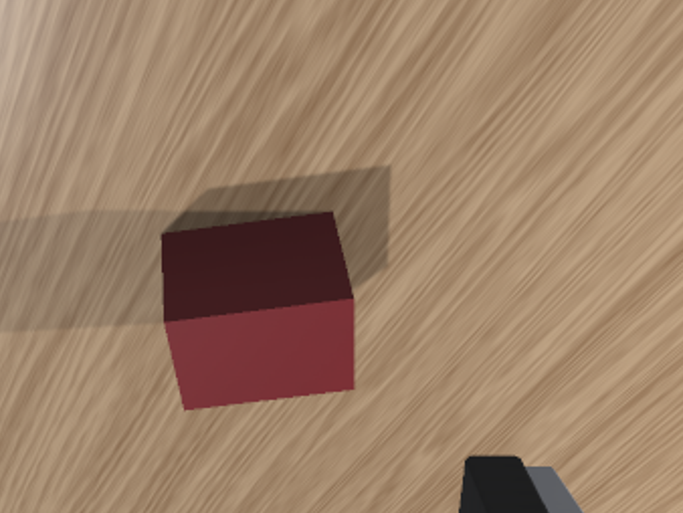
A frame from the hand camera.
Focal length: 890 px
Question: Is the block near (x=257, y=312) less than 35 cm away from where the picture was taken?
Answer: yes

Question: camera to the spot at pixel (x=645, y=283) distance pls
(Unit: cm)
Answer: In this image, the depth of the spot at pixel (x=645, y=283) is roughly 26.7 cm.

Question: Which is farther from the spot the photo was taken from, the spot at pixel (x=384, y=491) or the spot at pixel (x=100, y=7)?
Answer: Comparing the spot at pixel (x=384, y=491) with the spot at pixel (x=100, y=7), the object at greater depth is the spot at pixel (x=384, y=491).

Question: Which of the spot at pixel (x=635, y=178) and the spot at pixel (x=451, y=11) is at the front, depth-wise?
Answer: Of the spot at pixel (x=635, y=178) and the spot at pixel (x=451, y=11), the one in front from the camera's view is the spot at pixel (x=451, y=11).

